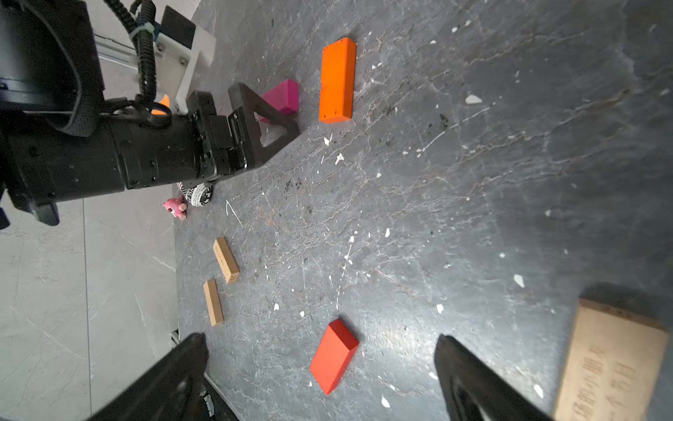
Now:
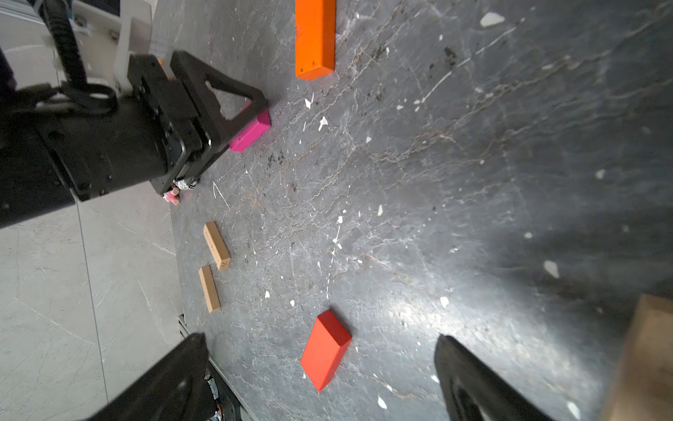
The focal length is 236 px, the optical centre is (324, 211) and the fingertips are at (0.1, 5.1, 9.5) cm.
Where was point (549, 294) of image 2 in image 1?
[518, 300]
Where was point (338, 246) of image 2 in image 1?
[349, 262]
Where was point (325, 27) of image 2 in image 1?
[346, 86]
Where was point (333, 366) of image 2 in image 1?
[341, 371]
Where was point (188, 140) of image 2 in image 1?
[220, 166]
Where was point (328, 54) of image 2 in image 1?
[347, 106]
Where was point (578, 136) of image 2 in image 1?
[532, 185]
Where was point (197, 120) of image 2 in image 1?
[231, 150]
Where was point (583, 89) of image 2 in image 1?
[534, 155]
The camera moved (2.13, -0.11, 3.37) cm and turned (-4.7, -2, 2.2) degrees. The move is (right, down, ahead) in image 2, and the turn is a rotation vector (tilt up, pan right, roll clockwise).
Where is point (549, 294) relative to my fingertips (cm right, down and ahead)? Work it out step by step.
Same point in image 1: (518, 300)
Lens distortion: small, but non-square pixels can throw off triangulation
Estimated depth ≈ 10.1 cm
Right of the camera ≈ 9.7 cm
Down from the camera ≈ 3.3 cm
From the fingertips = (right, down, depth) − fingertips = (9.7, 3.3, 10.1) − (0.1, 5.1, 9.5) = (9.6, -1.8, 0.6) cm
If I closed now, would that point be between the fingertips? no
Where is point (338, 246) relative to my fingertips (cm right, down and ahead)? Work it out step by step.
Same point in image 1: (349, 262)
Lens distortion: small
With the camera's turn undone = (349, 262) rotated by (4.7, 2, -2.2) degrees = (359, 241)
Parallax in x = 359 − 338 = 21 px
Pixels from centre = 359 − 324 = 35 px
Depth = (focal length × move right − pixels from centre × move ahead) / parallax = (236 × 2.13 − 35 × 3.37) / 21 = (502.68 − 117.95) / 21 = 384.73 / 21 = 18.3 cm
Right of the camera = (x − centre x) × depth / focal length = (338 − 324) × 18.3 / 236 = 1.1 cm
Down from the camera = (y − centre y) × depth / focal length = (246 − 211) × 18.3 / 236 = 2.7 cm
From the fingertips = (right, down, depth) − fingertips = (1.1, 2.7, 18.3) − (0.1, 5.1, 9.5) = (1.0, -2.4, 8.8) cm
If I closed now, would that point be between the fingertips? no
